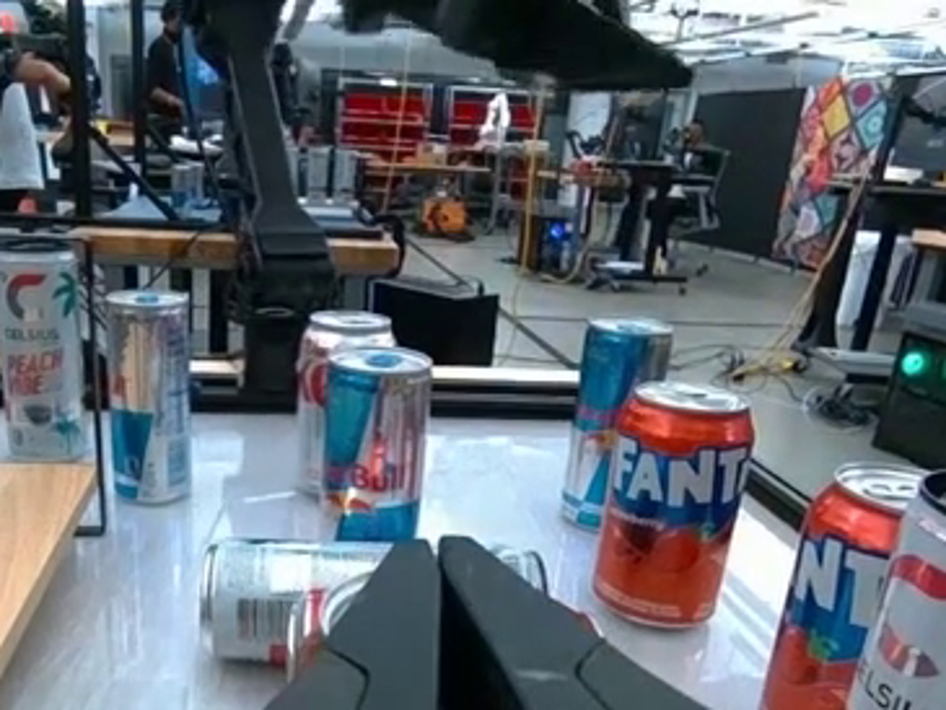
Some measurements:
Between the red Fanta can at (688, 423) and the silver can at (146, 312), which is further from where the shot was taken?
the silver can

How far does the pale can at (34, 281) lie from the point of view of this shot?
440 mm

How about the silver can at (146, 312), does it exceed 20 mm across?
yes

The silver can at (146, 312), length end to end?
140 mm

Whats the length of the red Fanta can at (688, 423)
126 mm

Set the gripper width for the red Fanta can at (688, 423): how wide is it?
62 mm

